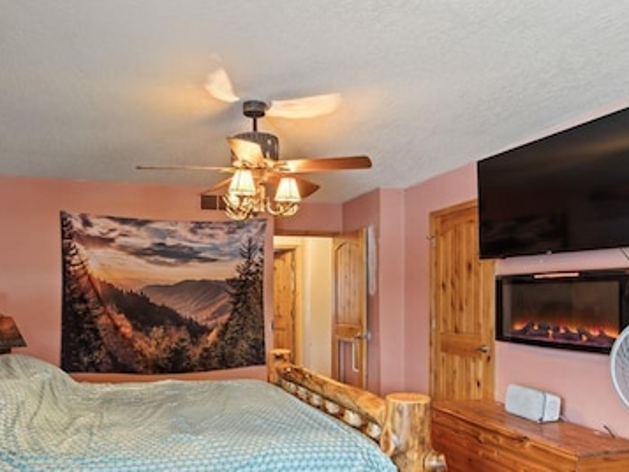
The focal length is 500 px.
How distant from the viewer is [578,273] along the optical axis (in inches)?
119

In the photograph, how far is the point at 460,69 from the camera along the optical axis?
8.03 ft

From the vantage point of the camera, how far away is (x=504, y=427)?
9.46ft

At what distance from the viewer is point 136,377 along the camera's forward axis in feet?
13.8

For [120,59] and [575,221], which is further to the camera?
[575,221]

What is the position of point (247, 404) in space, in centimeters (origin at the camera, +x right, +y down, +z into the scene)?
(-37, 92, 264)

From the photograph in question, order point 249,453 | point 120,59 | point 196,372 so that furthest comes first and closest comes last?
point 196,372 → point 120,59 → point 249,453

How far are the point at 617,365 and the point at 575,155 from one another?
127 cm

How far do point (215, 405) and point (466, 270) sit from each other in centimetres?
230

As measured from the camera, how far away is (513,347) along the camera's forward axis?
3.54 metres

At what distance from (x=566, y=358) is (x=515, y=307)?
474 millimetres

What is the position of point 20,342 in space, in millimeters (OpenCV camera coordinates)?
(-1940, 702, 3085)

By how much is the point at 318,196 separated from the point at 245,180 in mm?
2692

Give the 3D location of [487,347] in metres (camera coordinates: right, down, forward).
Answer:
(1.25, 0.84, 3.75)

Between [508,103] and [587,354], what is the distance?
1487mm

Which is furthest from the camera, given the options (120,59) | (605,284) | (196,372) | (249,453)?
(196,372)

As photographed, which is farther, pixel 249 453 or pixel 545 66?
pixel 545 66

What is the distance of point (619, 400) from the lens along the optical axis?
2.76m

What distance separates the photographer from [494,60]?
7.80 feet

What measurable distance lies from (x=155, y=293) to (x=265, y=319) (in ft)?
3.47

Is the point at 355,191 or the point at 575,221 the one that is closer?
the point at 575,221

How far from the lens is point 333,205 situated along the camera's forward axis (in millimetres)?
5523

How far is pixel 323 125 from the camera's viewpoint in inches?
121
